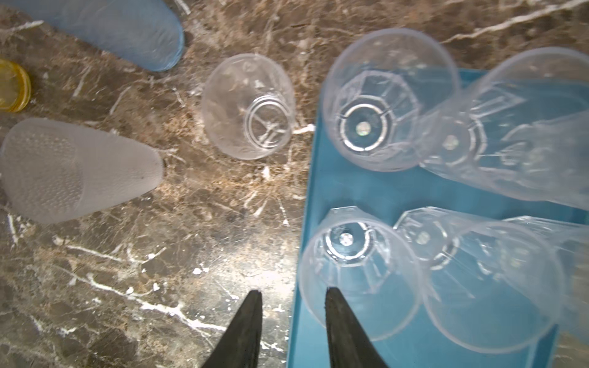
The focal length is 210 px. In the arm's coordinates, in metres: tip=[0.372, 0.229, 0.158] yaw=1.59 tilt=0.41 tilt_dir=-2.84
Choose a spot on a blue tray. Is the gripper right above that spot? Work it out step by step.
Blue tray: at (385, 193)
Where the gripper would land: (304, 252)
Error right in the picture ≈ 0.081 m
Error up in the picture ≈ 0.031 m
Picture right, in the arm's axes = (cos(yaw), sin(yaw)) = (cos(1.59), sin(1.59)) = (-0.019, 1.000)
Picture up, in the arm's axes = (-sin(yaw), cos(yaw)) = (-1.000, -0.019)
Move = error right · picture right + error up · picture up = 0.081 · (-0.019, 1.000) + 0.031 · (-1.000, -0.019) = (-0.033, 0.080) m
New position = tip + move = (0.372, 0.229) + (-0.033, 0.080) = (0.339, 0.309) m
Distance to move = √((-0.033)² + 0.080²) = 0.087 m
Lined up (within 0.02 m)? 0.087 ≥ 0.02, so no
